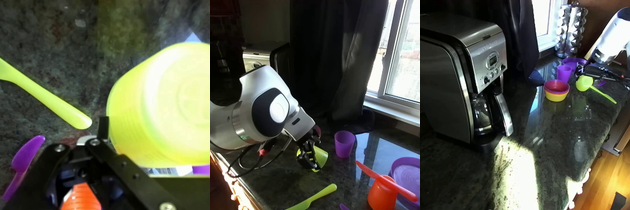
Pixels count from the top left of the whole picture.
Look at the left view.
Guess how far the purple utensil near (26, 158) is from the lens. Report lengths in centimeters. Roughly 27.5 centimeters.
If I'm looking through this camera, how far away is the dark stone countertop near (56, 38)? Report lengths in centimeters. Around 16.6 centimeters.
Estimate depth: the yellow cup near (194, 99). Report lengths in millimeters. Roughly 108 millimeters.
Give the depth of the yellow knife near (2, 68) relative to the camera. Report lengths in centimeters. Around 17.7 centimeters.
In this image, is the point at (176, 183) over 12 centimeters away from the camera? No
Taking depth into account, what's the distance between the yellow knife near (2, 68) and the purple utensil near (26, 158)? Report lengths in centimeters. Estimated: 13.9 centimeters.
